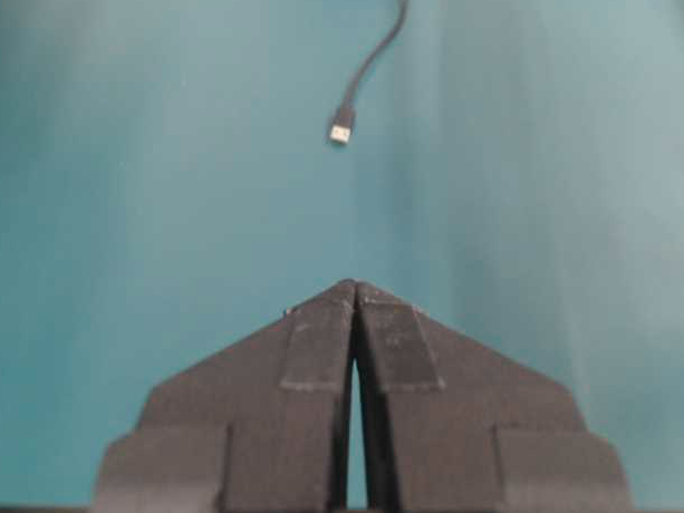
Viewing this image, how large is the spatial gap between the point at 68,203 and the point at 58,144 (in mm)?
50

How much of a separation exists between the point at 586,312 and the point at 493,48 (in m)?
0.222

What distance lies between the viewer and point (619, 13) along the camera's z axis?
1.819 ft

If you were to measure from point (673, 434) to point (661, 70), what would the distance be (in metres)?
0.281

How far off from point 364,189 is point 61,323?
0.661 feet

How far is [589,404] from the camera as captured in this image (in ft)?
1.273

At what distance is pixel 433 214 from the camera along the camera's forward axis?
17.66 inches

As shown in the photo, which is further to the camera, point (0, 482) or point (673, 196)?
point (673, 196)

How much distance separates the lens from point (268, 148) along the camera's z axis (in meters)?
0.474

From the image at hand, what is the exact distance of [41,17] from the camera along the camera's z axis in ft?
1.762

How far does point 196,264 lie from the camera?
42.9 cm

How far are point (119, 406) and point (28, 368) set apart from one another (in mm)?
58

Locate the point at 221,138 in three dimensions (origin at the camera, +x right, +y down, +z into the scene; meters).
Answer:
(-0.081, -0.079, 0.477)

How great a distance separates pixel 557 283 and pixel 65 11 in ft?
1.360

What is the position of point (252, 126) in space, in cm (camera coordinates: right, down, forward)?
(-6.1, -8.9, 48.3)

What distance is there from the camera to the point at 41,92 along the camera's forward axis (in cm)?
49.5

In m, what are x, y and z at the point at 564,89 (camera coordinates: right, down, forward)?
(0.158, -0.119, 0.508)

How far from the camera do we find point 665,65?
52.9 cm

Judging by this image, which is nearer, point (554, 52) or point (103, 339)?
point (103, 339)

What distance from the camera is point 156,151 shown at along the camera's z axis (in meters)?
0.470

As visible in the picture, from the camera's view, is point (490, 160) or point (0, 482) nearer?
point (0, 482)
